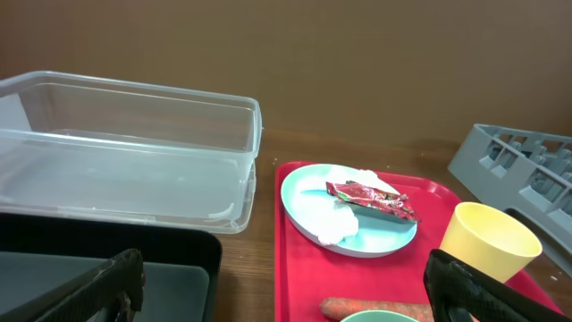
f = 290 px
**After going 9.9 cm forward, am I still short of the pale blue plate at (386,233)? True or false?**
true

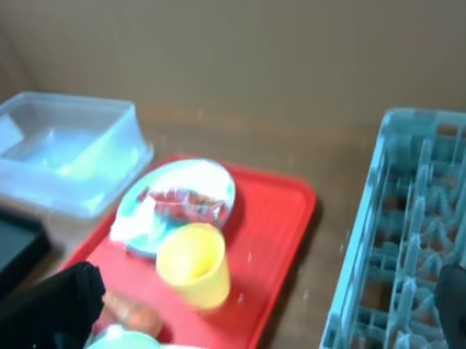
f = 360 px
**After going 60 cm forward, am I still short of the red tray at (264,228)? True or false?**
false

